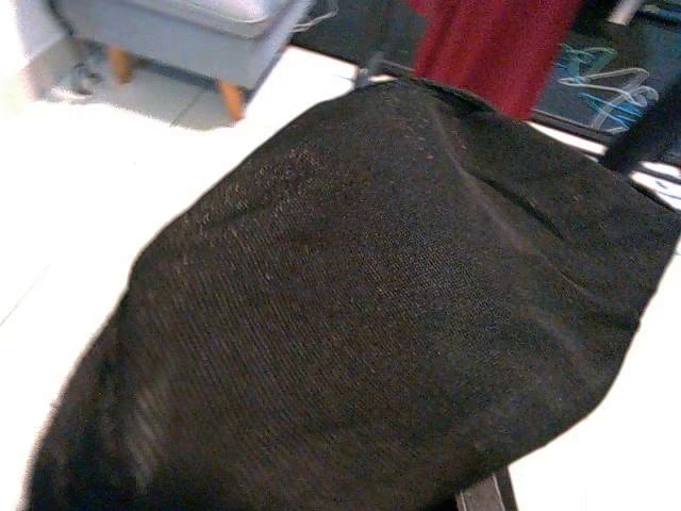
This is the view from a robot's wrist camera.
The black garment at x=362, y=309 — depth in centimetres?
=> ~6.9 cm
Which one is closer up, pixel x=147, y=346 or pixel x=33, y=374?
=> Pixel x=147, y=346
i need the depth for pixel x=402, y=124
Answer in centimetres.
=> ~8.5 cm
what is distance of pixel x=97, y=80 to the camera
Answer in centimetres.
=> ~110.9 cm
Is pixel x=131, y=58 at less than 80 cm from the camera? (Y/N)
=> N
Please tell me the depth of pixel x=365, y=190 as seen from the camera. Answer in centimetres.
=> ~7.6 cm
the depth at pixel x=469, y=235 in centimetres?
=> ~8.0 cm
